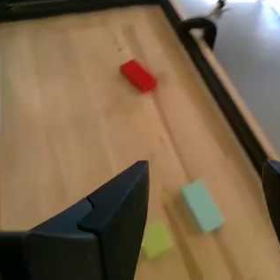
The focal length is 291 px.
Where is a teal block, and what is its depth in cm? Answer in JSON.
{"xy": [201, 206], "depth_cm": 35.9}
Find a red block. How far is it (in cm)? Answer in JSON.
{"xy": [138, 74], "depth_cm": 47.4}
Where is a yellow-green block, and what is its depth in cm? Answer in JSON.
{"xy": [157, 240], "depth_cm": 31.5}
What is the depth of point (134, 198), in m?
0.083
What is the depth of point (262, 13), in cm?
225.4
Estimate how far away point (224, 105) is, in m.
0.464
